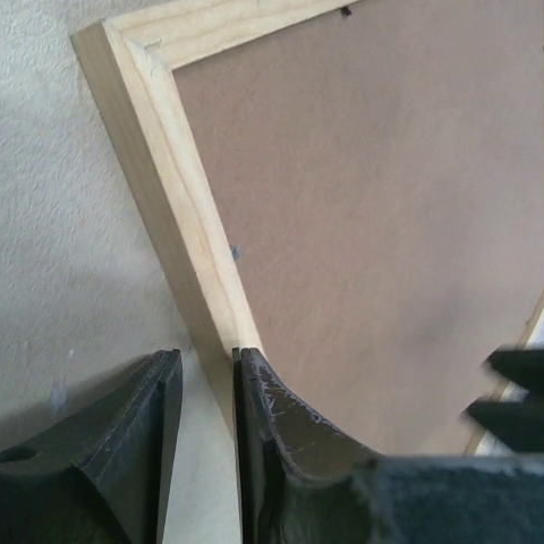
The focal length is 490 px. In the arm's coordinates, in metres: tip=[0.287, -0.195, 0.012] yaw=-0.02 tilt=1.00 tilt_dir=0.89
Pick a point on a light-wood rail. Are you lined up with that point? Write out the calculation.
Light-wood rail: pixel (179, 193)
Going straight down, the gripper lands at: (203, 358)
Offset right in the image ~ -0.015 m
Offset up in the image ~ 0.049 m
Image right, in the arm's axes = (cos(yaw), sin(yaw)) = (cos(-0.02), sin(-0.02)) = (1.000, -0.020)
Image up, in the arm's axes = (-sin(yaw), cos(yaw)) = (0.020, 1.000)
Move = offset right * image right + offset up * image up = -0.015 * (1.000, -0.020) + 0.049 * (0.020, 1.000) = (-0.014, 0.049) m
New position = tip + move = (0.287, -0.195) + (-0.014, 0.049) = (0.273, -0.146) m
Distance to move = sqrt((-0.014)**2 + 0.049**2) = 0.051 m
Lined up (within 0.02 m)? 0.051 >= 0.02, so no
